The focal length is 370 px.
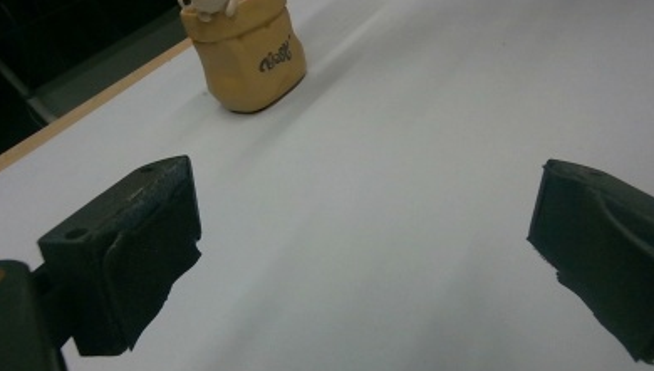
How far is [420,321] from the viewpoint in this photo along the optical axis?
14.4 centimetres

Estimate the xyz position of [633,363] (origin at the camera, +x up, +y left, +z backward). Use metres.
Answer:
(-0.059, -0.101, -0.115)

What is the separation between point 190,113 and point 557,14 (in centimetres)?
31.7

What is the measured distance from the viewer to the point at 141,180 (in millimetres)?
84

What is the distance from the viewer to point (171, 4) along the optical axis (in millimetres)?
1674

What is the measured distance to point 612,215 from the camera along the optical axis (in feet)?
0.221

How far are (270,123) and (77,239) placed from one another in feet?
0.726

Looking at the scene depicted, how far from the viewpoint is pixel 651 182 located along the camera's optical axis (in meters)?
0.160

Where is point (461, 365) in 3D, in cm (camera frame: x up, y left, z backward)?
(-6.5, -4.9, -12.8)

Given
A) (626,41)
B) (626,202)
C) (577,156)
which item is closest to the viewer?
(626,202)

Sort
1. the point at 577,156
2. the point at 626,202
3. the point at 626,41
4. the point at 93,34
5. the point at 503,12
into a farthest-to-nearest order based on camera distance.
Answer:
the point at 93,34 > the point at 503,12 > the point at 626,41 > the point at 577,156 > the point at 626,202

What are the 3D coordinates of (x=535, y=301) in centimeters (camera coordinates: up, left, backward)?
(-4.5, -8.1, -13.7)

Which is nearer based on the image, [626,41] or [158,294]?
[158,294]

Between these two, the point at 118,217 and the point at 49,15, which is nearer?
the point at 118,217

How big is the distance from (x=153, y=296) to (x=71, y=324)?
1.5 cm

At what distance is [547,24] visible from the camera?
0.916 feet

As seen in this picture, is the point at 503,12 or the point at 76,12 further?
the point at 76,12

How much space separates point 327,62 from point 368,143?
0.422 ft

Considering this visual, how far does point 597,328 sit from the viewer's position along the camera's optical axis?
125 mm

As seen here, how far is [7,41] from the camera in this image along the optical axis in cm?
132.2

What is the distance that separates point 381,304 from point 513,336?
5.1 cm

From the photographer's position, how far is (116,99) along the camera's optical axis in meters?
0.391

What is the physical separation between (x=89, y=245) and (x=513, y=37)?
0.309 meters
